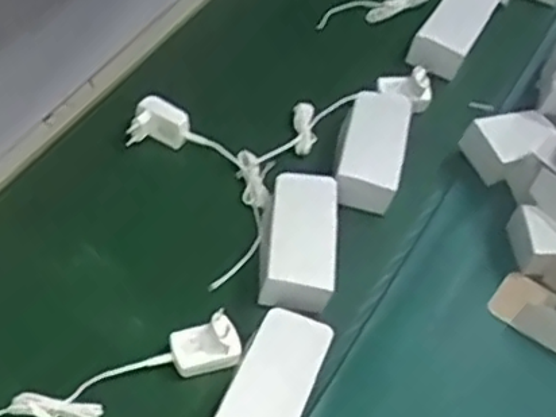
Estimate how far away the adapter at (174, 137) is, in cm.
82.8
